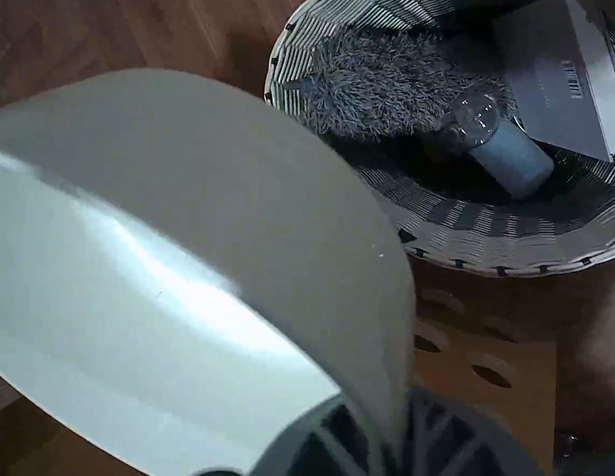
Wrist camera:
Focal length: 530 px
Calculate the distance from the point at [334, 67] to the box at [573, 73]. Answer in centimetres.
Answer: 24.4 centimeters
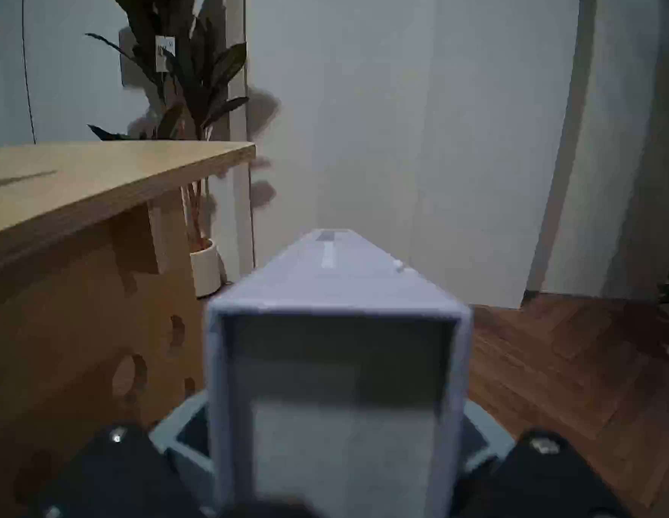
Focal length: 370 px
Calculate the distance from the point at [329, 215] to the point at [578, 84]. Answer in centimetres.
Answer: 121.1 centimeters
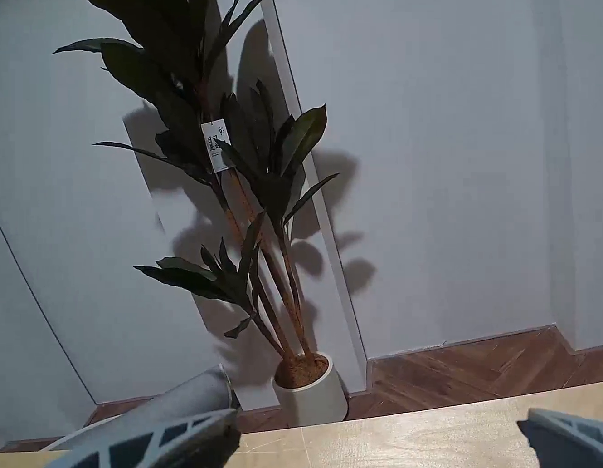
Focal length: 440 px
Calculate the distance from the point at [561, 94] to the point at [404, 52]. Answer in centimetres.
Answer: 50.0 centimeters
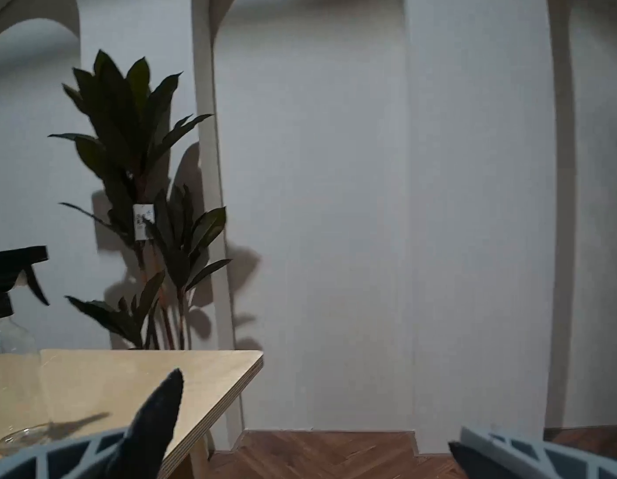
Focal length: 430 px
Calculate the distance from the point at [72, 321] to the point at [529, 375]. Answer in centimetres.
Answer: 205.4 centimeters
